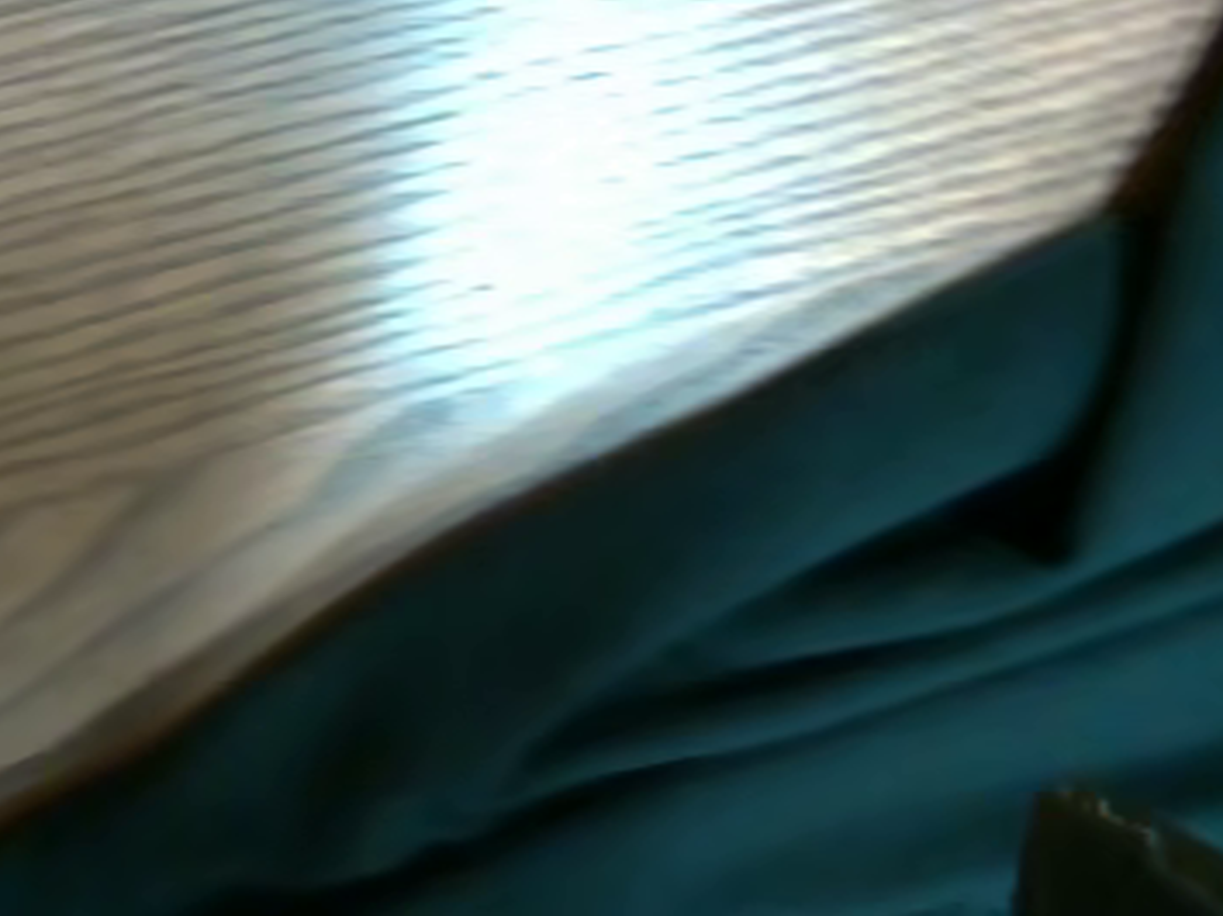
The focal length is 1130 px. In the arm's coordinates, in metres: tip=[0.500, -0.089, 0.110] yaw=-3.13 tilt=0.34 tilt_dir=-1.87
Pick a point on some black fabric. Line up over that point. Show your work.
Black fabric: pixel (1127, 534)
Going straight down, the gripper lands at: (418, 520)
Error right in the picture ≈ 0.118 m
Error up in the picture ≈ 0.003 m
Picture right, in the arm's axes = (cos(yaw), sin(yaw)) = (cos(-3.13), sin(-3.13)) = (-1.000, -0.012)
Picture up, in the arm's axes = (-sin(yaw), cos(yaw)) = (0.012, -1.000)
Move = error right · picture right + error up · picture up = 0.118 · (-1.000, -0.012) + 0.003 · (0.012, -1.000) = (-0.118, -0.004) m
Target = tip + move = (0.500, -0.089) + (-0.118, -0.004) = (0.382, -0.093) m
Length of the move = √((-0.118)² + (-0.004)²) = 0.118 m
Lined up before moving (within 0.02 m)? 0.118 ≥ 0.02, so no
